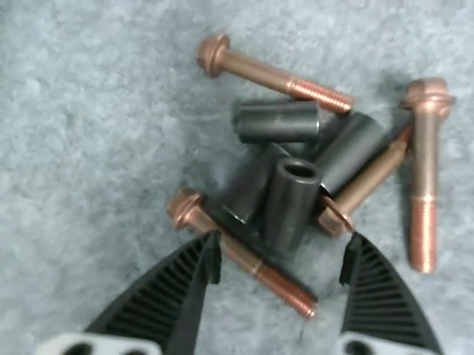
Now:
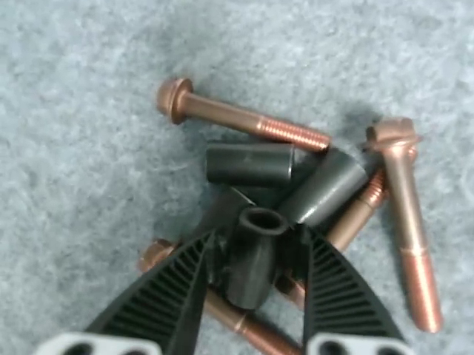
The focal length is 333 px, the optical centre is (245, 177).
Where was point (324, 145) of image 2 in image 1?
[348, 106]
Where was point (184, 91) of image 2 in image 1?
[223, 46]
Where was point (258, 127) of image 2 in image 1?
[289, 85]
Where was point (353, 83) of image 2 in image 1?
[379, 55]
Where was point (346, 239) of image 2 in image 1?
[362, 190]
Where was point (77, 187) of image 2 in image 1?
[112, 131]
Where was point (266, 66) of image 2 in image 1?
[300, 33]
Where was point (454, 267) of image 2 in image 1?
[458, 220]
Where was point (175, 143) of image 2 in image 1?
[208, 96]
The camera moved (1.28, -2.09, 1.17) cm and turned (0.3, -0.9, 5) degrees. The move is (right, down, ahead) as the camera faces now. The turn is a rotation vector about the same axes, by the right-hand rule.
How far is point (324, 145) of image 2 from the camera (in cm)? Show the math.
In image 1: (348, 106)
Lens distortion: small
Corrected for the turn = (348, 106) rotated by (-0.3, 0.9, -5) degrees = (347, 99)
Disparity in y = 99 - 145 = -46 px
Pixels from centre = 99 - 177 = -78 px
Depth = (focal length * move down - pixels from centre * move ahead) / disparity = (333 * (-2.09) - (-78) * 1.17) / (-46) = (-695.97 - (-91.26)) / (-46) = -604.71 / (-46) = 13.1 cm
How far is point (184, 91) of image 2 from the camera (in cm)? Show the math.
In image 1: (223, 46)
Lens distortion: small
Corrected for the turn = (223, 46) rotated by (-0.3, 0.9, -5) degrees = (217, 50)
Disparity in y = 50 - 91 = -41 px
Pixels from centre = 50 - 177 = -127 px
Depth = (focal length * move down - pixels from centre * move ahead) / disparity = (333 * (-2.09) - (-127) * 1.17) / (-41) = (-695.97 - (-148.59)) / (-41) = -547.38 / (-41) = 13.4 cm
